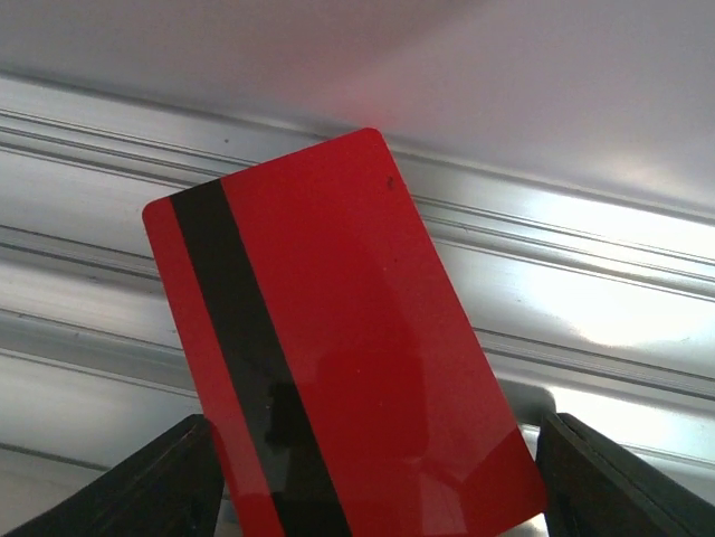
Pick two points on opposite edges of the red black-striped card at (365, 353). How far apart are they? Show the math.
Actual size ~ 5.3 cm
Edge pixels: (204, 408), (466, 319)
Apparent size = sqrt((466 - 204)**2 + (408 - 319)**2) = 277 px
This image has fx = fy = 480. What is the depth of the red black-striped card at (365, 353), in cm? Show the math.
Distance from the camera = focal length * actual size / apparent size = 480 * 5.3 / 277 = 9.2 cm
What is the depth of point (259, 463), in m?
0.09
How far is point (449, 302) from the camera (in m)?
0.10
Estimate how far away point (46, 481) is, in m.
0.10
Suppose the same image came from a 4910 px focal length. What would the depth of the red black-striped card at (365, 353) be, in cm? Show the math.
Distance from the camera = focal length * actual size / apparent size = 4910 * 5.3 / 277 = 93.9 cm
